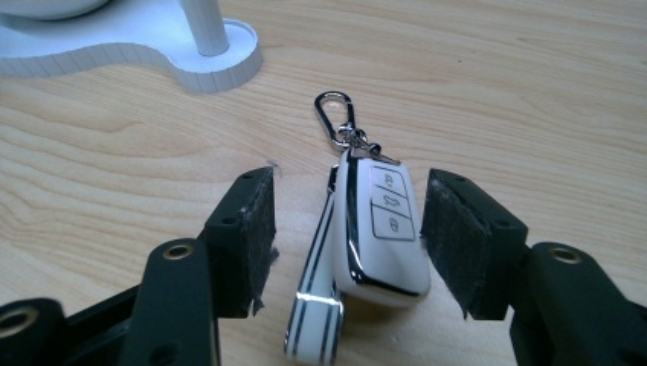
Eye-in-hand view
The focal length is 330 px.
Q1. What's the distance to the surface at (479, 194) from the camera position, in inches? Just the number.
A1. 3.3

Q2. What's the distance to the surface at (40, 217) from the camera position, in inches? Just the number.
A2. 6.3

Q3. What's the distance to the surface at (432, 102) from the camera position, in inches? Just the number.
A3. 7.8

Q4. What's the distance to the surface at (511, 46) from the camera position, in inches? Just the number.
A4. 8.9

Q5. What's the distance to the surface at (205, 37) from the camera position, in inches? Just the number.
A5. 7.8

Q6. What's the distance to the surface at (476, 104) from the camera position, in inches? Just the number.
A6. 7.7

